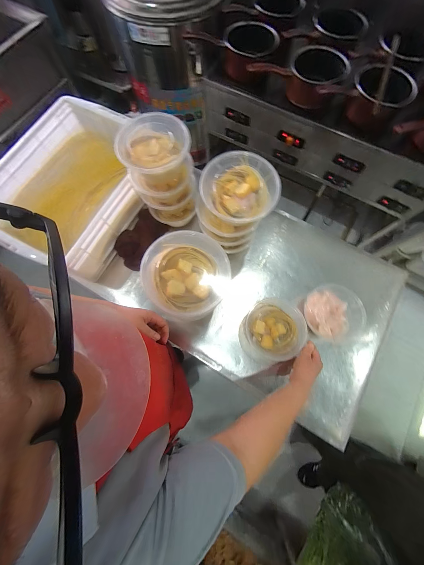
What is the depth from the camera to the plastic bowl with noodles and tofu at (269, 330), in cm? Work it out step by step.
Edges: (238, 330), (308, 330)
True span across the view ≈ 21.0 cm
Span in pixels = 308 − 238 = 70 px
Focal length ≈ 210 px
Distance from the camera = focal length × true span / span in pixels = 210 × 21.0 / 70 = 63.0 cm
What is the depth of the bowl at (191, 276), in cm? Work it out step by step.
Edges: (185, 230), (185, 322)
True span across the view ≈ 19.0 cm
Span in pixels = 322 − 230 = 92 px
Distance from the camera = focal length × true span / span in pixels = 210 × 19.0 / 92 = 43.4 cm
